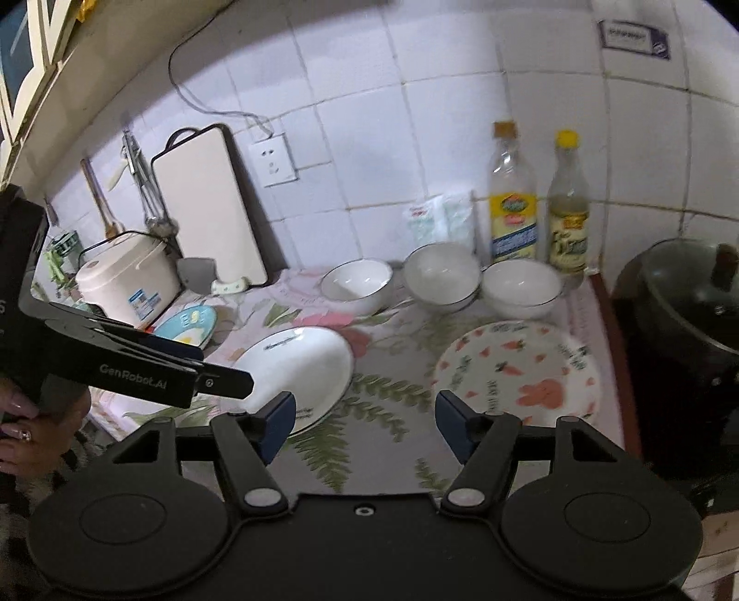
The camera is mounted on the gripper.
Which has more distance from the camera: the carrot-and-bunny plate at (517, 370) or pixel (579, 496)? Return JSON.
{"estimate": "carrot-and-bunny plate at (517, 370)"}

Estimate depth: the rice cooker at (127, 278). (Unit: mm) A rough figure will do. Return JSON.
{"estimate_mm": 674}

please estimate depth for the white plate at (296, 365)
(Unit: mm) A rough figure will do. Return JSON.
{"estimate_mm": 491}

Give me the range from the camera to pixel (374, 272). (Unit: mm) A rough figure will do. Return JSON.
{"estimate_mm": 576}

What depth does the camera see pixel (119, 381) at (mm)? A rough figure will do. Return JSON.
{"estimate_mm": 124}

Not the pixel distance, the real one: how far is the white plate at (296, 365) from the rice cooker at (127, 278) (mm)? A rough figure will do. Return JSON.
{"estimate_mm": 525}

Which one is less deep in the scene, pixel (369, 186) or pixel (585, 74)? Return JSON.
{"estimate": "pixel (585, 74)"}

